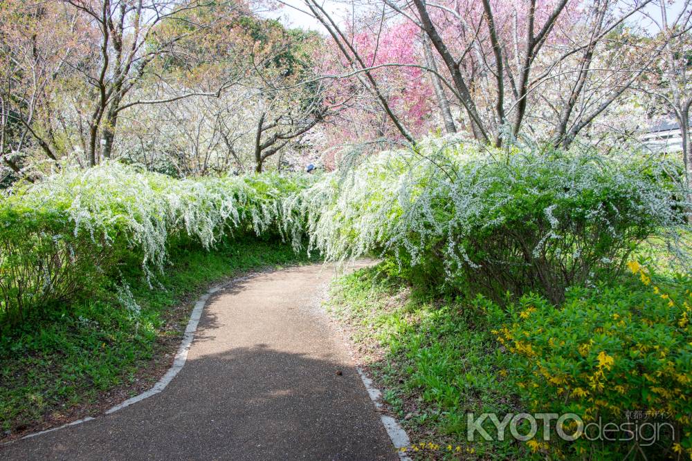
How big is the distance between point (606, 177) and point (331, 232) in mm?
4036

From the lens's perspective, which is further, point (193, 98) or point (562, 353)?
point (193, 98)

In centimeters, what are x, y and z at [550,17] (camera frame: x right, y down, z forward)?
(238, -248, 523)

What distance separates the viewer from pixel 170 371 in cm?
458

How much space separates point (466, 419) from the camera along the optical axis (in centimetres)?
317

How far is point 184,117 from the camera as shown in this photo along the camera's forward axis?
41.2 feet

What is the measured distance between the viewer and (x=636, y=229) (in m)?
3.57

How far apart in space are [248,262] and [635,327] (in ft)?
27.5

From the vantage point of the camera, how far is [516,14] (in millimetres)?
7633

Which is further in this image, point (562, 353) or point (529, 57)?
point (529, 57)

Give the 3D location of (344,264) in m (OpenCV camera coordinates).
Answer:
(-0.03, 0.57, 7.58)

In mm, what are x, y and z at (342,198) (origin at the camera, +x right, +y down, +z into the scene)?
(-51, -437, 6035)

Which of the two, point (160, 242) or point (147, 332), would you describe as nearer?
point (147, 332)

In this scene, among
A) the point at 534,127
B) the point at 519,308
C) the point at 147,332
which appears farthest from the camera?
the point at 534,127

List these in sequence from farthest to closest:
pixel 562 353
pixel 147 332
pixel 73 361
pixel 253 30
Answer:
1. pixel 253 30
2. pixel 147 332
3. pixel 73 361
4. pixel 562 353

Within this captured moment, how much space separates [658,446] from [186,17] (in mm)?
10613

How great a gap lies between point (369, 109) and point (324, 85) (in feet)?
7.59

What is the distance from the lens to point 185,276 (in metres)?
7.74

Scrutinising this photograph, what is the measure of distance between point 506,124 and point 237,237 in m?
7.44

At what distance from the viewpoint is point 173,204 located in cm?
739

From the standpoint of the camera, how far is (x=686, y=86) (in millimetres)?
7473

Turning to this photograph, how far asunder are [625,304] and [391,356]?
274 cm

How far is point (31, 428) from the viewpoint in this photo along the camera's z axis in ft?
11.3
